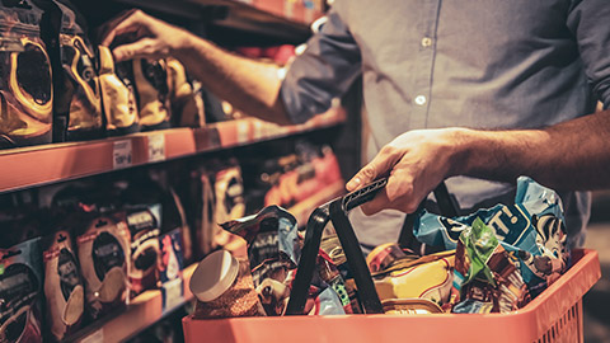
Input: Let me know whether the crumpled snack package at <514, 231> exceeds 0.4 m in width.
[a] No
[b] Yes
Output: [a]
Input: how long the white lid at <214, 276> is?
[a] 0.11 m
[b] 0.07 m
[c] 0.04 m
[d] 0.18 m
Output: [b]
